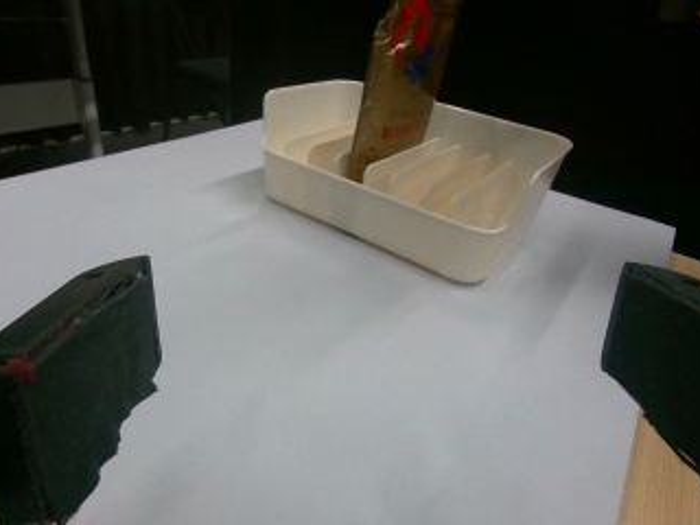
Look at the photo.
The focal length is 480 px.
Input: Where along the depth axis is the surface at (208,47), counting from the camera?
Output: The range from the camera to the surface at (208,47) is 2328 mm.
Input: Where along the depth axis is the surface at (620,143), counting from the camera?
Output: The range from the camera to the surface at (620,143) is 605 mm.
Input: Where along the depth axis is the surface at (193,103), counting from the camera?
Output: The range from the camera to the surface at (193,103) is 2546 mm.
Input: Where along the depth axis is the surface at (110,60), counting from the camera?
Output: The range from the camera to the surface at (110,60) is 2120 mm.
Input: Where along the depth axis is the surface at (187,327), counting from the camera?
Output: The range from the camera to the surface at (187,327) is 278 mm.
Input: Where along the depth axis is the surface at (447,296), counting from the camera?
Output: The range from the camera to the surface at (447,296) is 339 mm.
